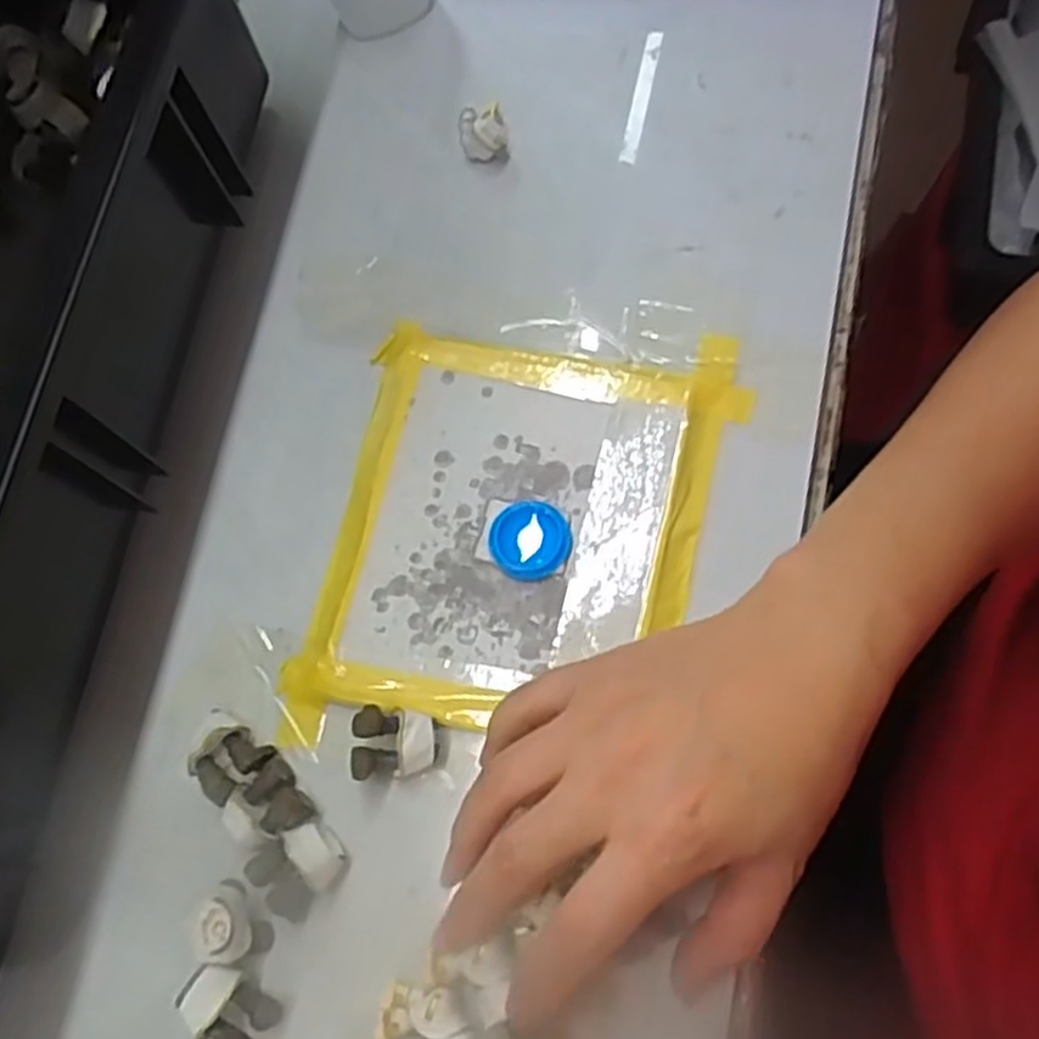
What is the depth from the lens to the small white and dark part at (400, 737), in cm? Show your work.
Opposite edges: (351, 748), (440, 747)
Real span across the line of sight: about 3.1 cm
Span in pixels = sqrt((440 - 351)^2 + (748 - 747)^2) = 89 px
Focal length: about 910 px
Distance = focal length * real span / span in pixels = 910 * 3.1 / 89 = 31.7 cm
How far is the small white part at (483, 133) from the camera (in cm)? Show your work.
Opposite edges: (491, 103), (491, 163)
Real span across the line of sight: about 2.6 cm
Span in pixels = 163 - 103 = 60 px
Distance = focal length * real span / span in pixels = 910 * 2.6 / 60 = 39.4 cm
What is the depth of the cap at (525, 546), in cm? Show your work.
Opposite edges: (487, 541), (572, 541)
Real span across the line of sight: about 3.1 cm
Span in pixels = 572 - 487 = 85 px
Distance = focal length * real span / span in pixels = 910 * 3.1 / 85 = 33.2 cm
